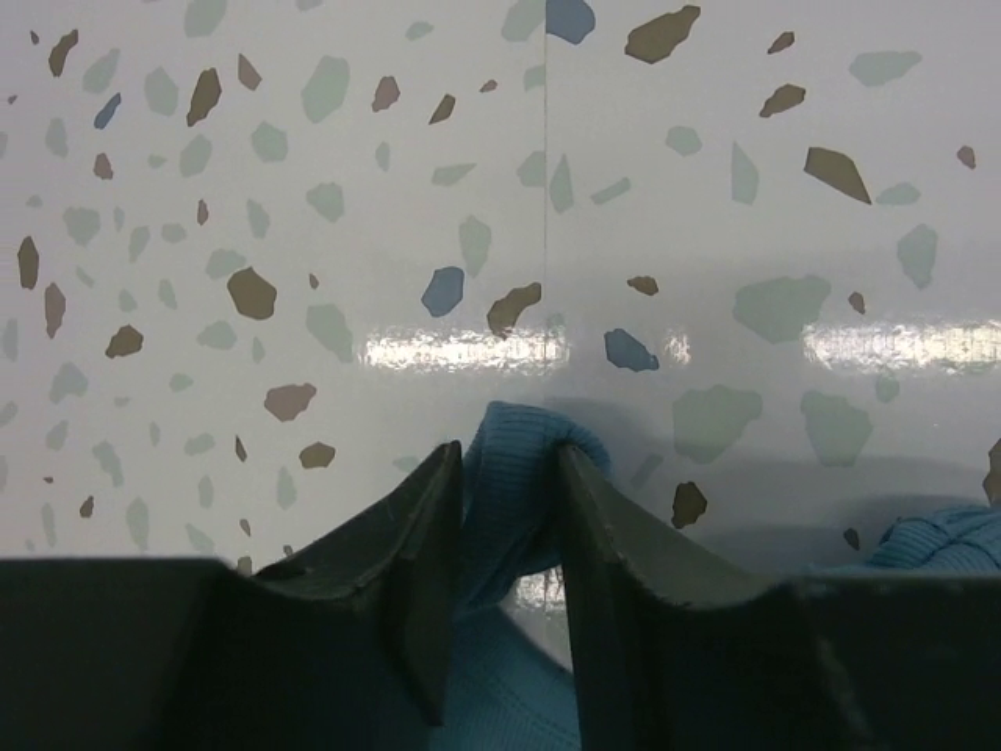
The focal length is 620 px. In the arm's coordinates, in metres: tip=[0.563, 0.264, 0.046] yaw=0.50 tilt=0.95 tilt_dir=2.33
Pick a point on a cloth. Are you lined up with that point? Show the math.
Cloth: pixel (512, 703)
Where the gripper would land if lowered straight down: (510, 458)
Offset right in the picture ≈ -0.008 m
Offset up in the picture ≈ -0.071 m
Picture right, in the arm's axes = (cos(yaw), sin(yaw)) = (cos(0.50), sin(0.50)) = (0.878, 0.479)
Picture up, in the arm's axes = (-sin(yaw), cos(yaw)) = (-0.479, 0.878)
Move = offset right × picture right + offset up × picture up = -0.008 × (0.878, 0.479) + (-0.071) × (-0.479, 0.878) = (0.027, -0.066) m
Target = tip + move = (0.563, 0.264) + (0.027, -0.066) = (0.590, 0.198) m
Distance to move = √(0.027² + (-0.066)²) = 0.071 m
Lined up (within 0.02 m)? 0.071 ≥ 0.02, so no
